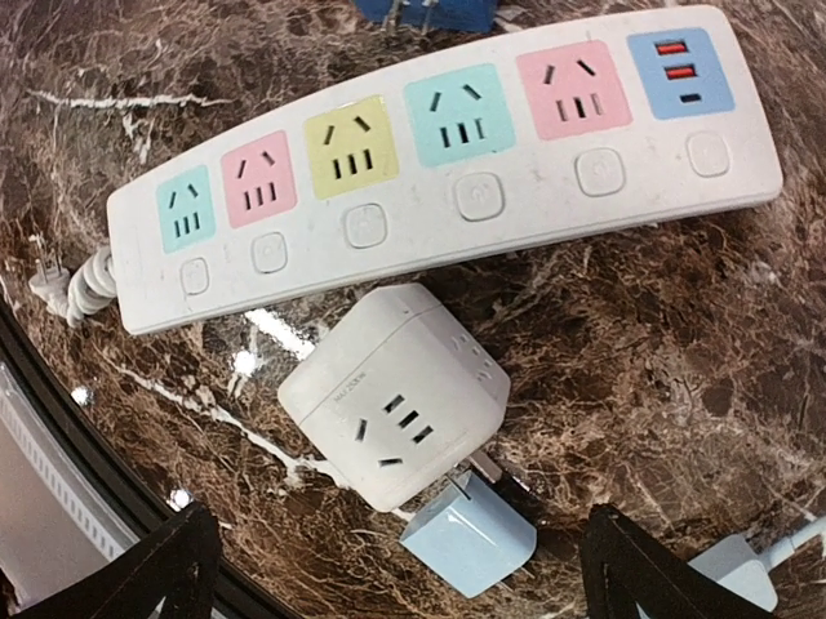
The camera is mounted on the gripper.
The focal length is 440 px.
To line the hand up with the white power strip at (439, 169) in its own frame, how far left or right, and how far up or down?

1.3cm right and 6.8cm up

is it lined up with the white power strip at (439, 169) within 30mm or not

no

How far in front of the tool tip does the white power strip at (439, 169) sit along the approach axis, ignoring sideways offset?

~9.1cm

